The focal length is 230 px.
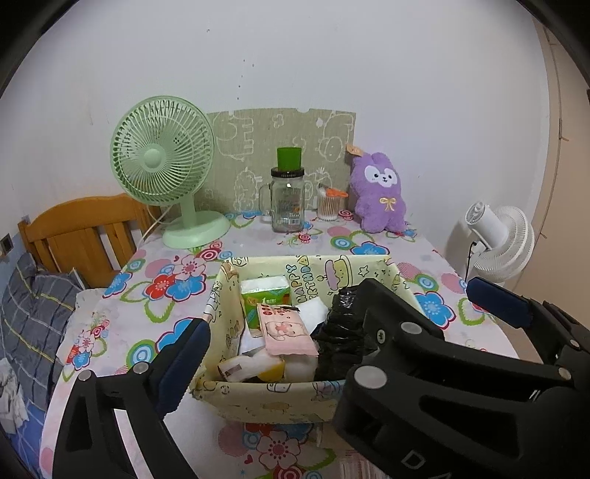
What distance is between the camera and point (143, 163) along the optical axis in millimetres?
302

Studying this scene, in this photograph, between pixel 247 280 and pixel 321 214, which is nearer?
pixel 247 280

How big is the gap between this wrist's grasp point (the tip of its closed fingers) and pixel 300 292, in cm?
13.8

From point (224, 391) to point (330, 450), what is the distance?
5.08 inches

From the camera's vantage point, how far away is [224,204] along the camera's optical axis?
604 millimetres

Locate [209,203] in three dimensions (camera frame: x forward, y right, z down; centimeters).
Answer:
(59.7, -25.0, -15.2)

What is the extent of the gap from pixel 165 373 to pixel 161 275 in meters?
0.373

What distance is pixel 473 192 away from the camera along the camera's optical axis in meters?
0.635

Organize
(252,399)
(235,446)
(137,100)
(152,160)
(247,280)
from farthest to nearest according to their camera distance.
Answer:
(137,100) → (152,160) → (247,280) → (235,446) → (252,399)

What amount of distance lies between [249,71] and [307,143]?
0.824 feet

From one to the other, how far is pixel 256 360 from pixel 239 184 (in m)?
0.516

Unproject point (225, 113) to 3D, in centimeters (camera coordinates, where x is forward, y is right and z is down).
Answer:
(46.8, -18.3, -36.4)

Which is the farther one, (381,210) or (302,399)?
(381,210)

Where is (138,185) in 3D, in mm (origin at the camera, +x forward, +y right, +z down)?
(330, -294, -133)

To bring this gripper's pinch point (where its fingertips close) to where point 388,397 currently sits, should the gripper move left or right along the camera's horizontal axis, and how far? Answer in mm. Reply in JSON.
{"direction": "right", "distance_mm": 20}

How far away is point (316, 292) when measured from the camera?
0.888ft

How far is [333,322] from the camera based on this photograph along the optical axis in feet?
0.615

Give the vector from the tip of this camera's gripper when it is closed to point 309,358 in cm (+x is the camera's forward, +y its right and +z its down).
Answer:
(4.6, 1.0, 4.9)

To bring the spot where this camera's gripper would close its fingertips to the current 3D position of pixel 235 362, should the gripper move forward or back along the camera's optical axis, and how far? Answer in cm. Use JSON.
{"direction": "forward", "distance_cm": 2.7}

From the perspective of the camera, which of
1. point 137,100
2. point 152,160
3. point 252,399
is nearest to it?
point 252,399

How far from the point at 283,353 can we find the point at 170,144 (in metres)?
0.359

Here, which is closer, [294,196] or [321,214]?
[294,196]

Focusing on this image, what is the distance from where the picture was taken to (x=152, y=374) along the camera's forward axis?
0.208ft

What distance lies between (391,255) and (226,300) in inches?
13.61

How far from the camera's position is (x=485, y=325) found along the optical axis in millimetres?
266

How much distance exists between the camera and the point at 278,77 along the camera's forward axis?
1.407 feet

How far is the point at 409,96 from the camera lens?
18.17 inches
